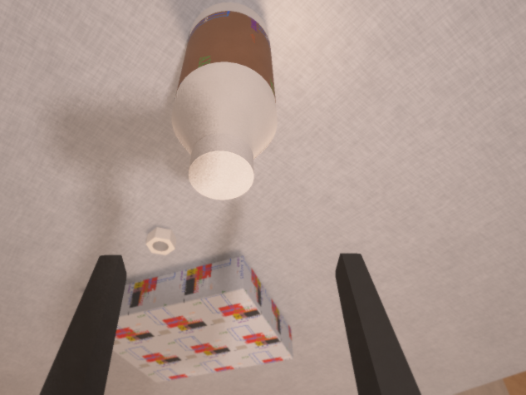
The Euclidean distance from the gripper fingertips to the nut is 304 millimeters.
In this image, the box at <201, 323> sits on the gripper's left.
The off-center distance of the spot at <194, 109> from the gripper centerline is 18 millimeters to the left.
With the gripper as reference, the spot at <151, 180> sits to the left.
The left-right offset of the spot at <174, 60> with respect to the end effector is 41 millimeters to the left.
